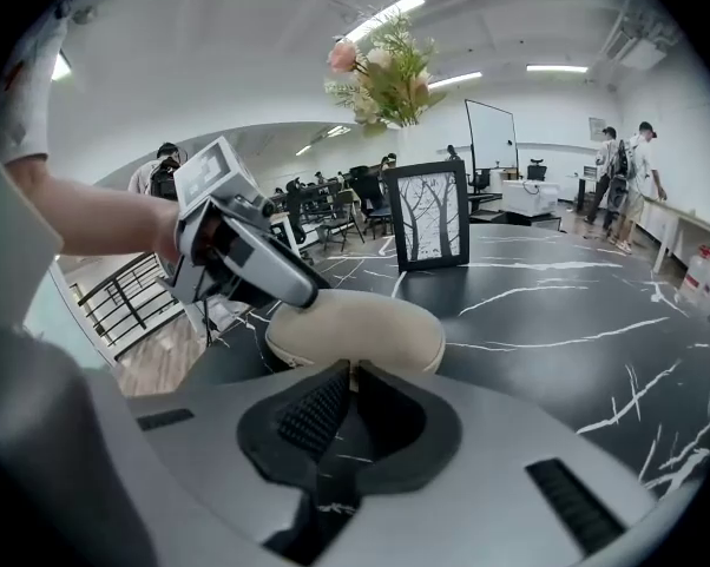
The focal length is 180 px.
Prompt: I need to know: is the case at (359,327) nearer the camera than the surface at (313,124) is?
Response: Yes

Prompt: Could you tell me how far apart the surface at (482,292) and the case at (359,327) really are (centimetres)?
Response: Roughly 16.8 centimetres

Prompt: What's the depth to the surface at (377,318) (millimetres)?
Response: Roughly 127 millimetres

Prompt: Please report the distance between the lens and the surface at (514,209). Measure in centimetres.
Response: Roughly 101.8 centimetres

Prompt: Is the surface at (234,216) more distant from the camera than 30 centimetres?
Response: No

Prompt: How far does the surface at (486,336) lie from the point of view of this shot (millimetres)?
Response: Roughly 142 millimetres

